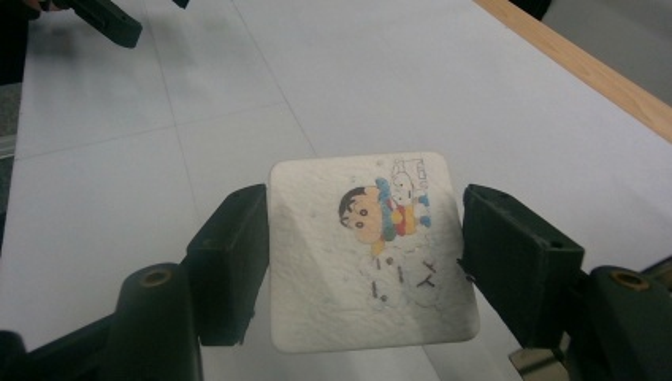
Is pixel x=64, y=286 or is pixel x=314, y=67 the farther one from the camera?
pixel x=314, y=67
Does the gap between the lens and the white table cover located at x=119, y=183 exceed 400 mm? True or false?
false
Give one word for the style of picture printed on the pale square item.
Cartoon
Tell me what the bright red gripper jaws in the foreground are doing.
The jaws are black rather than red, and they are holding a pale square pad.
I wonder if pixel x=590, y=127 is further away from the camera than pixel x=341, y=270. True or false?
true
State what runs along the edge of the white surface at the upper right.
A light wooden strip
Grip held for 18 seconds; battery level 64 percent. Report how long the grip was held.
The grip was held for 18 seconds.
